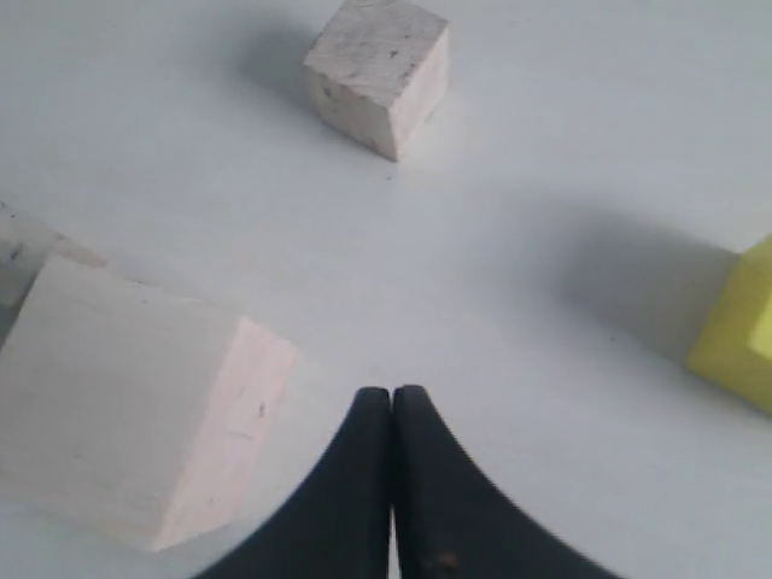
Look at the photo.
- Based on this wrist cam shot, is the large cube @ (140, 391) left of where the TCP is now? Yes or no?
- Yes.
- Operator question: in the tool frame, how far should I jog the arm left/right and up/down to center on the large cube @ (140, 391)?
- Shift 8.4cm left and 3.8cm down.
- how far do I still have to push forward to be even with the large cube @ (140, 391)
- About 7.6cm.
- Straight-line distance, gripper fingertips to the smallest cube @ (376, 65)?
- 18.9cm away.
